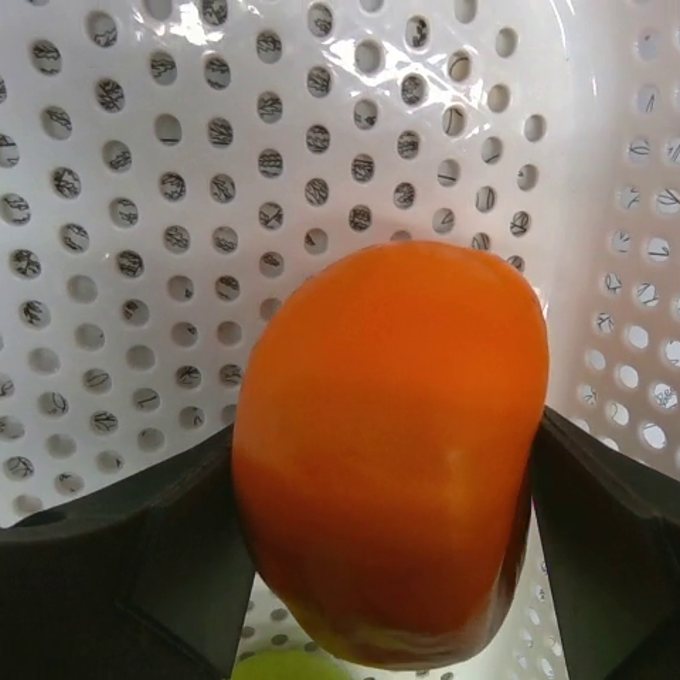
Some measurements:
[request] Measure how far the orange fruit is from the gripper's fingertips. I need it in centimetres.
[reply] 5.1 cm
